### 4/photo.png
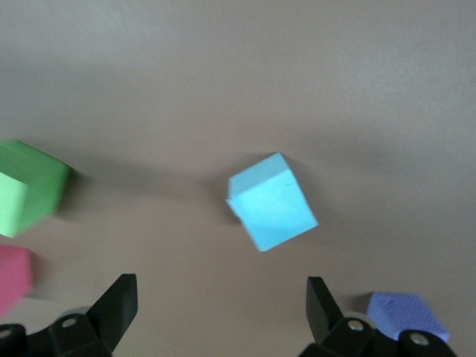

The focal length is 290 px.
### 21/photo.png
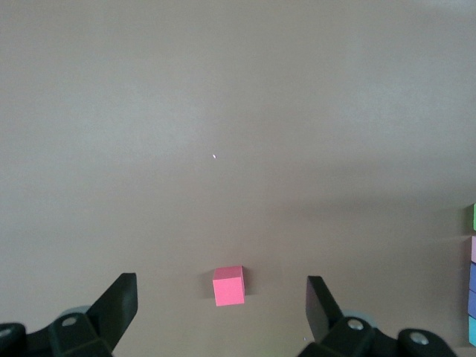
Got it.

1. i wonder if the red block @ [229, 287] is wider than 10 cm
Nope.
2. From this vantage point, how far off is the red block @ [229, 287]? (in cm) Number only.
61.1
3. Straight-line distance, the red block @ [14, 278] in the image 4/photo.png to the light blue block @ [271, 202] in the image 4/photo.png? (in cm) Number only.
30.2
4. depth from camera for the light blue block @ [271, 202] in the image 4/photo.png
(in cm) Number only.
25.2
